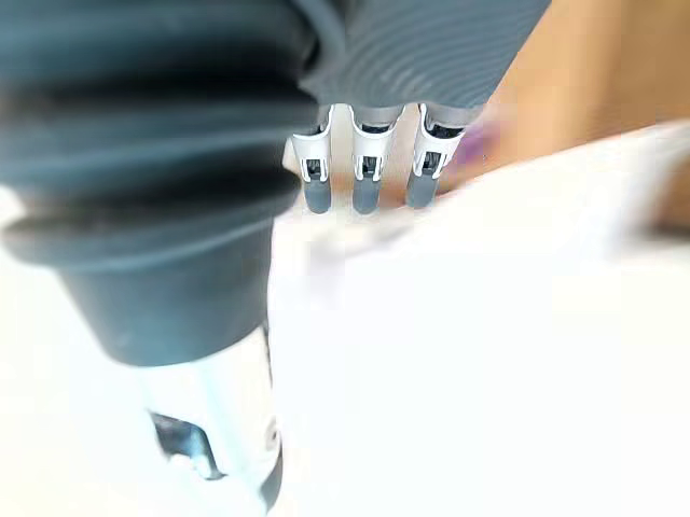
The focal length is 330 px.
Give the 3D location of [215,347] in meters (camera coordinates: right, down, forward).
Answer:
(-0.026, 0.016, 0.069)

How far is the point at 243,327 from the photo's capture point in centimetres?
7.4

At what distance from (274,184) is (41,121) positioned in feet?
0.109

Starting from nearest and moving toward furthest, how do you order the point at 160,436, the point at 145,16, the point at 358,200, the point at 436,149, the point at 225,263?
the point at 145,16
the point at 225,263
the point at 160,436
the point at 436,149
the point at 358,200

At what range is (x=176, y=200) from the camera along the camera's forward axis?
0.052 m

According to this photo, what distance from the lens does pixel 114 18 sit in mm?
39

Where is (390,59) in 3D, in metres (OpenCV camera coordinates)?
(0.012, -0.045, 0.069)

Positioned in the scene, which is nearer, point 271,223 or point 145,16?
point 145,16

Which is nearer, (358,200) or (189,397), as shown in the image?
(189,397)

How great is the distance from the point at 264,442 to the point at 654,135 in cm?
31.3

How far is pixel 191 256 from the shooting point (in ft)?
0.184

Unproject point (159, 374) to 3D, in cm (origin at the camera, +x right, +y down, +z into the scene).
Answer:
(-3.9, 2.3, 7.1)

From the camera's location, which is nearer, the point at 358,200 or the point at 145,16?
the point at 145,16

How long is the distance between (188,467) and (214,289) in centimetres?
6.2

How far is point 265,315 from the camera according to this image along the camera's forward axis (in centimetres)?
9.0

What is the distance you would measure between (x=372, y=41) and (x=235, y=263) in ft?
0.170

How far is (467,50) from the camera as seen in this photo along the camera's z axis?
0.069m

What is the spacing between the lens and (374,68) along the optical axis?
7.1 cm

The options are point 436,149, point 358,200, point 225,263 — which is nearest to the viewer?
point 225,263

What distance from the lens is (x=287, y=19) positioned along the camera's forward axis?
4.9 cm

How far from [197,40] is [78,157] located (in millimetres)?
23

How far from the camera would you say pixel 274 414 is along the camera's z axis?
0.102 m
